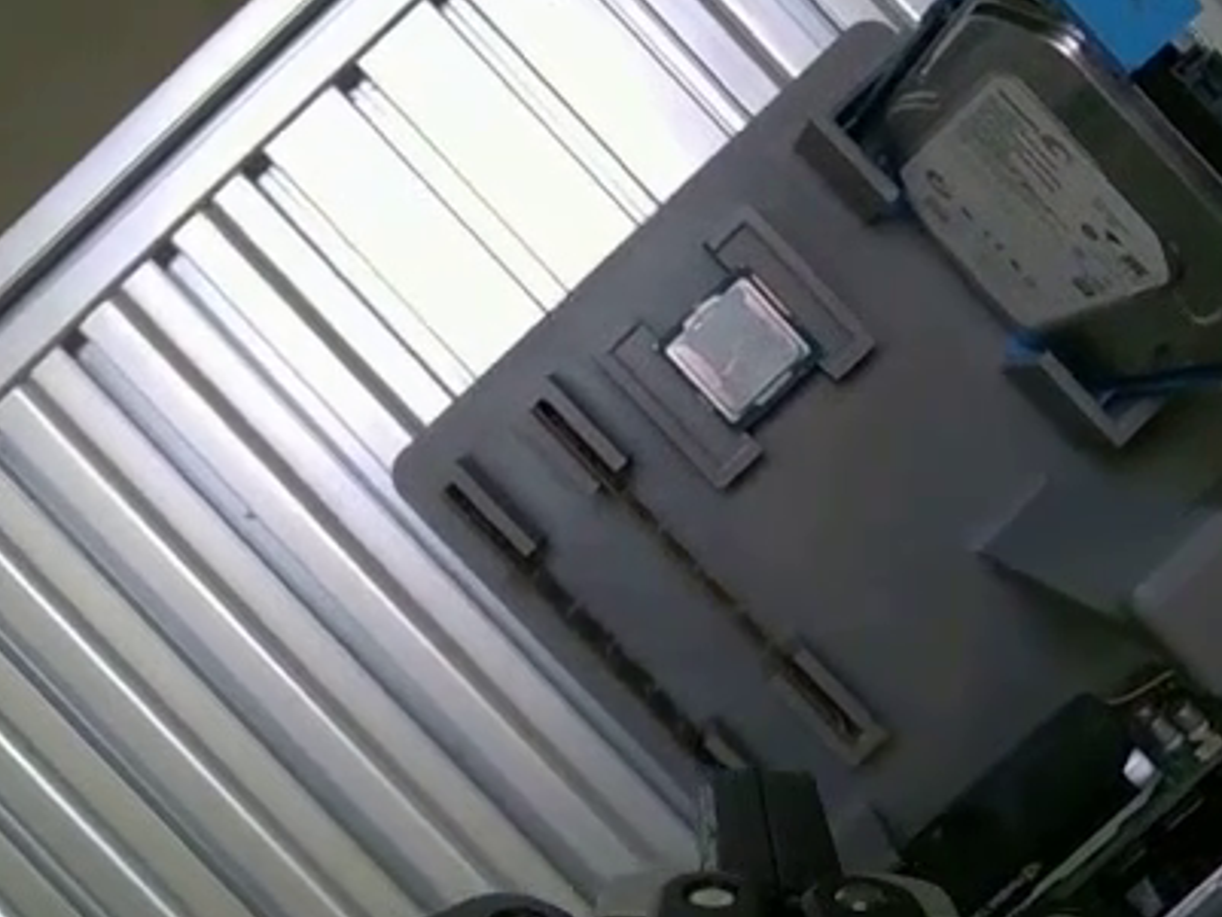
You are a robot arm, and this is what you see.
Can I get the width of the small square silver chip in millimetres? 35
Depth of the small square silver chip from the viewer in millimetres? 355
